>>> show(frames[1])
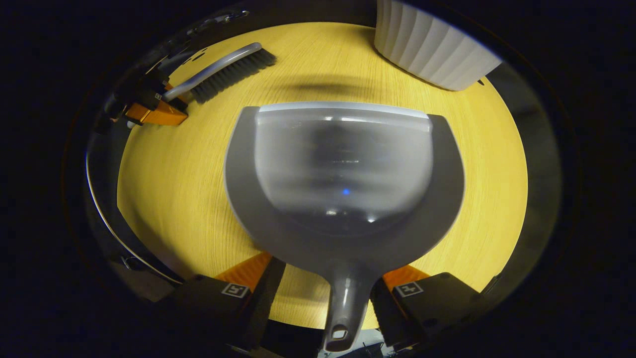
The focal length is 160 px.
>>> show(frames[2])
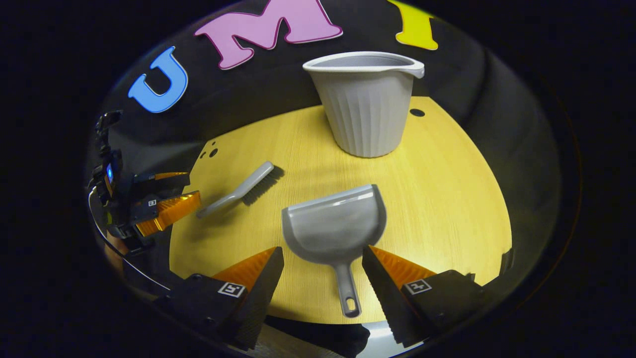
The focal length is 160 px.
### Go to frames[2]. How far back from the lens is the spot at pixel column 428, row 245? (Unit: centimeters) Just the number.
22.7

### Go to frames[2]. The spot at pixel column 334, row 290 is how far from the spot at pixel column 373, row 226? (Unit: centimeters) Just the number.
15.7

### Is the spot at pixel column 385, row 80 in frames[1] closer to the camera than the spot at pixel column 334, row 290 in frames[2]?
Yes.

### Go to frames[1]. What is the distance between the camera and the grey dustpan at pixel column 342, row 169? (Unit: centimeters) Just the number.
13.8

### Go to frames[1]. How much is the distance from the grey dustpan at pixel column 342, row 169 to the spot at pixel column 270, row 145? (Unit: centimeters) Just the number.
7.4

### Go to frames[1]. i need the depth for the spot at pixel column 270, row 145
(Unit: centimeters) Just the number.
14.5

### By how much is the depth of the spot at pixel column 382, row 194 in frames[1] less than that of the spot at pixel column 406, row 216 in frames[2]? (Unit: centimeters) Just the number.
14.2

